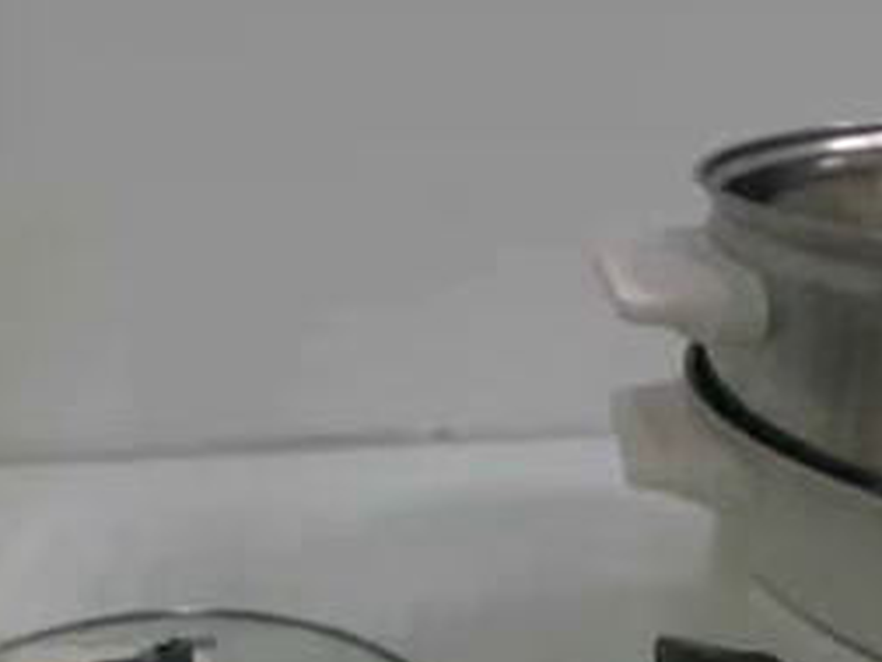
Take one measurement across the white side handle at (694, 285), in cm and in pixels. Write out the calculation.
Physical span ≈ 5.0 cm
Endpoints: (603, 285), (761, 285)
Apparent span = 761 - 603 = 158 px
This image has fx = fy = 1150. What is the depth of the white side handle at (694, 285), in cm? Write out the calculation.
Distance = focal length * physical span / apparent span = 1150 * 5.0 / 158 = 36.4 cm
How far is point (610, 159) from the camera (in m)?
0.702
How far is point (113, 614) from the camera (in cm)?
57.0
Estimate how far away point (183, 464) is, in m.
0.746
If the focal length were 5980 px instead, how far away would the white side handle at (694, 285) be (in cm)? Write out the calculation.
Distance = focal length * physical span / apparent span = 5980 * 5.0 / 158 = 189.2 cm
